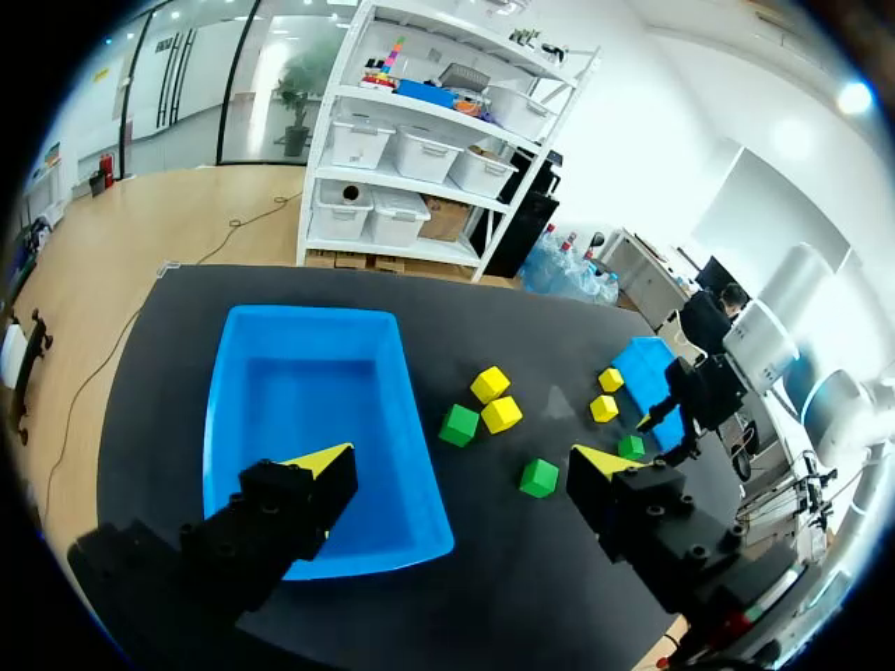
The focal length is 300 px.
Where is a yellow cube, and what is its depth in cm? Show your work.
Position in the image: (492, 383)
Opposite edges: (476, 396), (503, 373)
Apparent span = √((503 - 476)² + (396 - 373)²) = 35 px
Physical span ≈ 4.2 cm
Distance = focal length · physical span / apparent span = 300 · 4.2 / 35 = 36.0 cm
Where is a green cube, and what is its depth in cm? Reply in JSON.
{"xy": [539, 475], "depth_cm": 27.9}
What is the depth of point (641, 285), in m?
2.701
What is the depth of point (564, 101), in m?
1.402
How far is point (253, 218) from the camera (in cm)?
143.8
